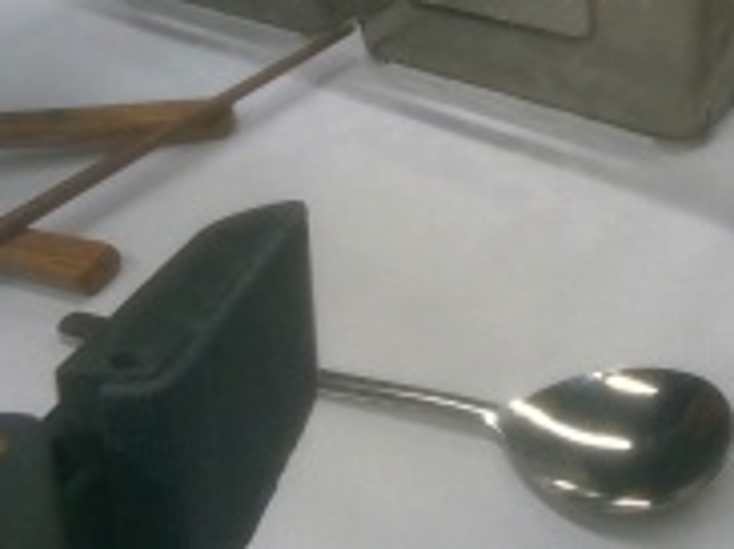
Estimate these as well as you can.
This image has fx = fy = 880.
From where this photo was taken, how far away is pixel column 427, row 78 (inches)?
Around 13.1 inches.
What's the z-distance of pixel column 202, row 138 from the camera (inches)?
Looks like 13.0 inches.
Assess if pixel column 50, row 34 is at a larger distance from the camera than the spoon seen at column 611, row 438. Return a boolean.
True
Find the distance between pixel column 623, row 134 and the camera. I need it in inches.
Looks like 10.9 inches.
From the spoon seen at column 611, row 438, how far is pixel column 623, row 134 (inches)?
About 5.3 inches, straight-line.
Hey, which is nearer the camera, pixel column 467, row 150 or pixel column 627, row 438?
The closer one is pixel column 627, row 438.
